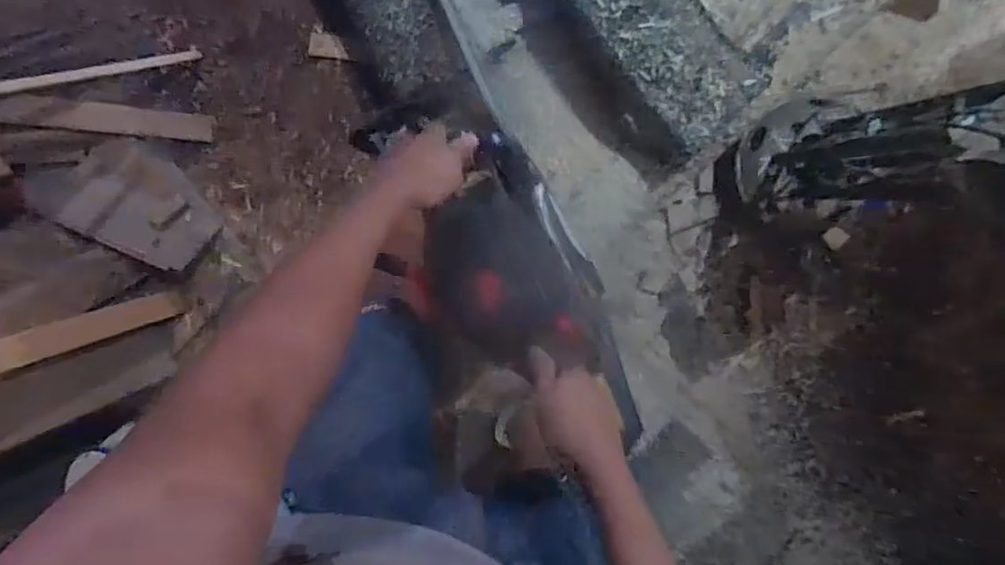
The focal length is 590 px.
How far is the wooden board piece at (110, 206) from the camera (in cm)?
116.8
